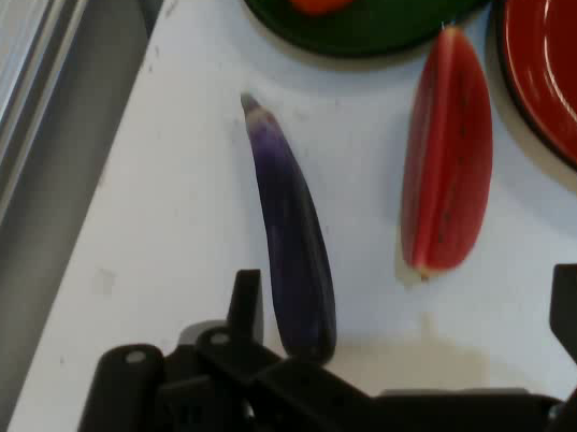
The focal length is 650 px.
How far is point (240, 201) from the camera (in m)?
0.504
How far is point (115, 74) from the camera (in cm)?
84.0
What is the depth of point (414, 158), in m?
0.430
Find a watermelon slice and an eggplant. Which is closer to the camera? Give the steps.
Watermelon slice: at (449, 154), depth: about 39.3 cm
Eggplant: at (290, 228), depth: about 45.5 cm
Comparison: 39.3 < 45.5
Closer: watermelon slice
